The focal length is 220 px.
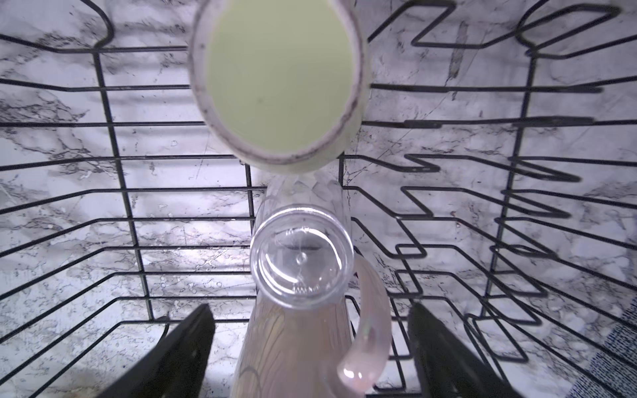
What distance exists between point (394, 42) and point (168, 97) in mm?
198

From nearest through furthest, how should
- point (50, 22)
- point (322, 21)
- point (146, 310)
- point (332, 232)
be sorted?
1. point (322, 21)
2. point (332, 232)
3. point (50, 22)
4. point (146, 310)

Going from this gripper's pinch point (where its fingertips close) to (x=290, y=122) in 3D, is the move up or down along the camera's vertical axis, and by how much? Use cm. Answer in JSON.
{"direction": "up", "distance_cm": 7.2}

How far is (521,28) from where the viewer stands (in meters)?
0.18

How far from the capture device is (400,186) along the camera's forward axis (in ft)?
0.70

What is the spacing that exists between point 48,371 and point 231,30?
42.8 cm

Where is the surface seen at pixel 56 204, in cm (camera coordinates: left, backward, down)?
(24.7, -21.7, 1.3)

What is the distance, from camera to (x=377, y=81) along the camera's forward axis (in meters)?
0.19

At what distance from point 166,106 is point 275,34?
17.4 cm

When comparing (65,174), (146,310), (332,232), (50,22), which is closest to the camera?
(332,232)

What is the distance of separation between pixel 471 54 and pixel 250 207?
0.23 meters

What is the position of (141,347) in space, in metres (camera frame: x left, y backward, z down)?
(0.194, -0.257, 0.170)

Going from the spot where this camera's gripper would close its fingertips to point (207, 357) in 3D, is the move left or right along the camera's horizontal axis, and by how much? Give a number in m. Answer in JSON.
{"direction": "left", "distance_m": 0.040}

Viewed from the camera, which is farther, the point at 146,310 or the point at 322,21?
the point at 146,310

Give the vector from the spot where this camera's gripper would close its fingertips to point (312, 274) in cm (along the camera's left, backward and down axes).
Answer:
(-0.3, -2.7, -0.8)

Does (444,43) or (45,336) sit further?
(45,336)

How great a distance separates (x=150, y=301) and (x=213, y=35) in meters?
0.28

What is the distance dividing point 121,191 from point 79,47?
0.12 meters

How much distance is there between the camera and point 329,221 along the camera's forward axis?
4.45 inches

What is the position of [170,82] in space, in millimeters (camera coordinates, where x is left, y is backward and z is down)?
(119, -191, -88)

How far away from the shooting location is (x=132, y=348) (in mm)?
258

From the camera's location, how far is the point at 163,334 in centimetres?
25.1

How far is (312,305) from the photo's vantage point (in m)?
0.12

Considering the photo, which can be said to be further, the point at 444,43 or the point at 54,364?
the point at 54,364

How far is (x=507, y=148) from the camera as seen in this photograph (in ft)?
0.68

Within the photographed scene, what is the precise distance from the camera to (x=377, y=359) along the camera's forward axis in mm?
105

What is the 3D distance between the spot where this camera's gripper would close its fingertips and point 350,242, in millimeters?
40
